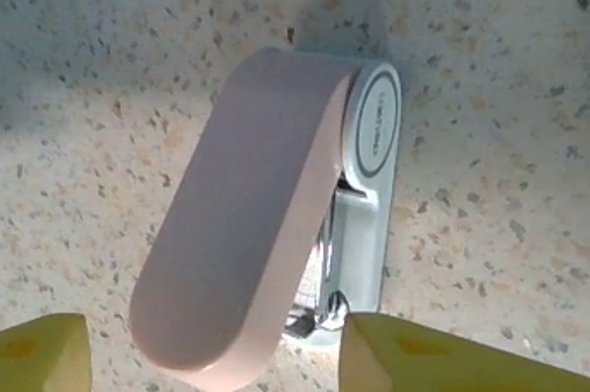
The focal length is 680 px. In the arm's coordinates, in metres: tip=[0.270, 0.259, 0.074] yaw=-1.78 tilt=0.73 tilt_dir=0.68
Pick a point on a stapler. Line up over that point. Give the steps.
Stapler: pixel (267, 248)
Where the gripper would land: (274, 311)
Offset right in the picture ~ -0.003 m
Offset up in the picture ~ 0.010 m
Picture right, in the arm's axes = (cos(yaw), sin(yaw)) = (cos(-1.78), sin(-1.78)) = (-0.208, -0.978)
Picture up, in the arm's axes = (-sin(yaw), cos(yaw)) = (0.978, -0.208)
Move = offset right * picture right + offset up * picture up = -0.003 * (-0.208, -0.978) + 0.010 * (0.978, -0.208) = (0.010, 0.001) m
New position = tip + move = (0.270, 0.259) + (0.010, 0.001) = (0.280, 0.260) m
Distance to move = sqrt(0.010**2 + 0.001**2) = 0.010 m
Lined up before the move (within 0.02 m)? 0.010 < 0.02, so yes
